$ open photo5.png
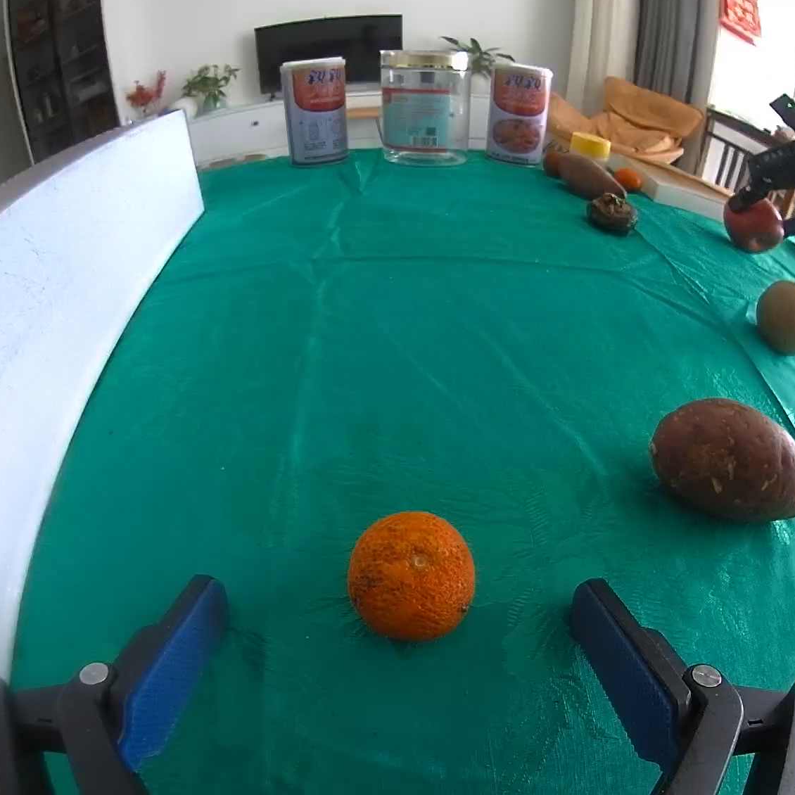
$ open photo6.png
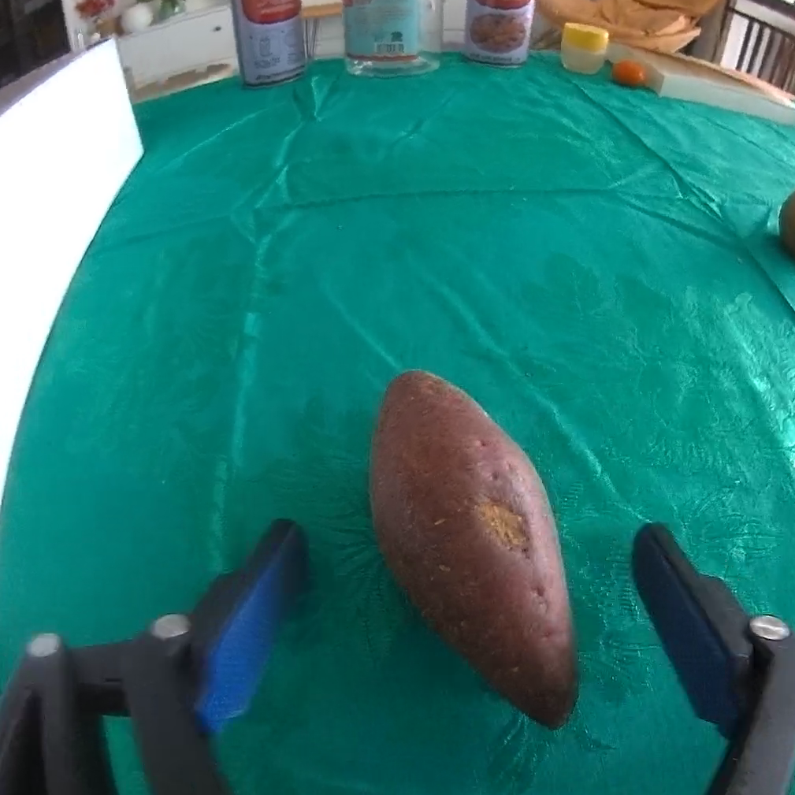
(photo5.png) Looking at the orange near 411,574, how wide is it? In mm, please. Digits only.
31
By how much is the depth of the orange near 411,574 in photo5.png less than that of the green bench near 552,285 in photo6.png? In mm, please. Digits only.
95
